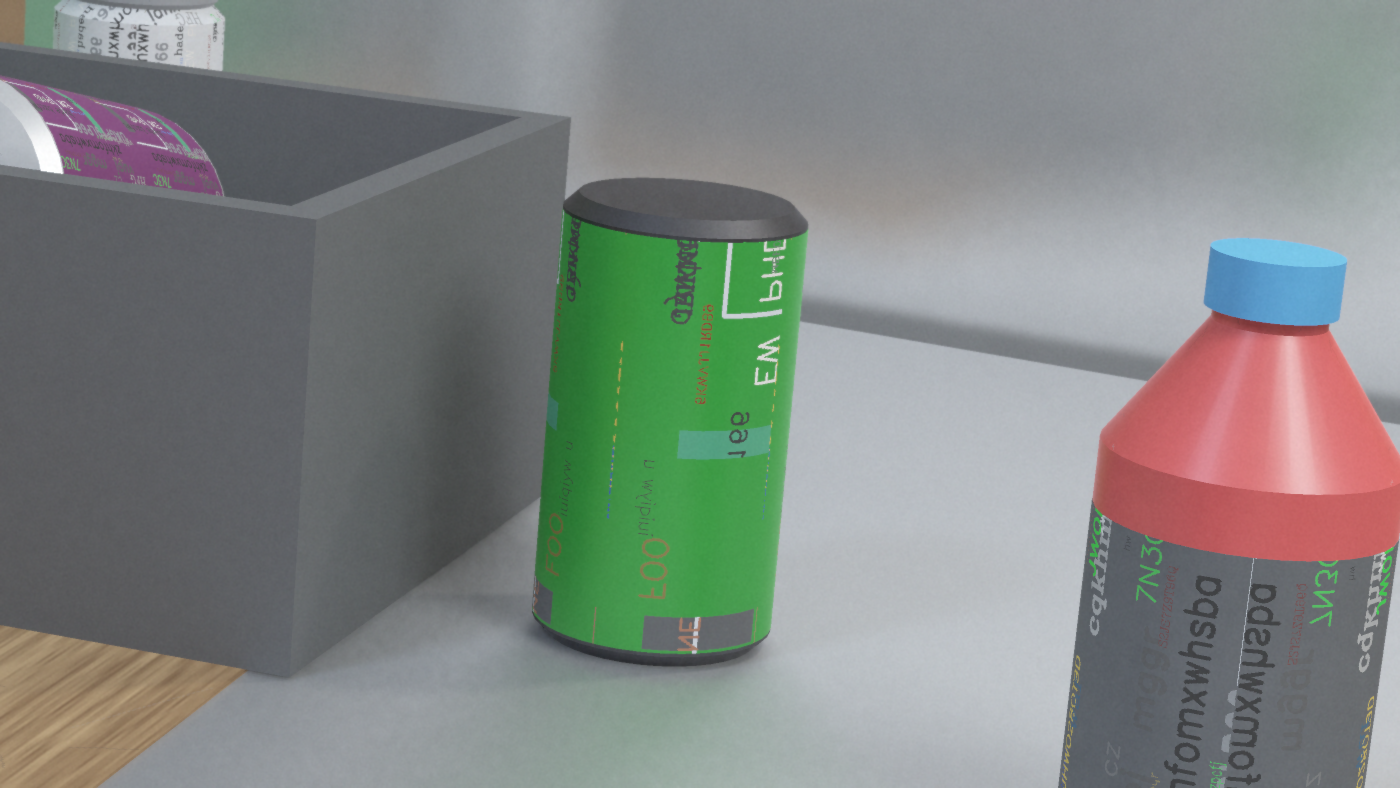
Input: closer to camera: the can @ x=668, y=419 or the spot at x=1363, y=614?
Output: Looks like the spot at x=1363, y=614.
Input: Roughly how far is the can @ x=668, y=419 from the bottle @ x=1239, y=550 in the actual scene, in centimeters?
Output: The distance is about 20.1 cm.
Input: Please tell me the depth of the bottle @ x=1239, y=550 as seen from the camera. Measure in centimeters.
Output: Looks like 71.6 cm.
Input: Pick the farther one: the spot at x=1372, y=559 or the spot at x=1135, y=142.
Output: The spot at x=1135, y=142 is more distant.
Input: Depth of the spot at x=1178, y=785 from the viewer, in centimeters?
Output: It's 73.0 cm away.
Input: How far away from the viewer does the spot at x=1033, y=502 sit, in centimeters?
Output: I'd estimate 108.8 cm.
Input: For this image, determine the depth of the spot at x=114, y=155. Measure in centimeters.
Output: Roughly 93.0 cm.
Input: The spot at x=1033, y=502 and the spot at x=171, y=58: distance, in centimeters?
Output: Just about 37.4 cm.
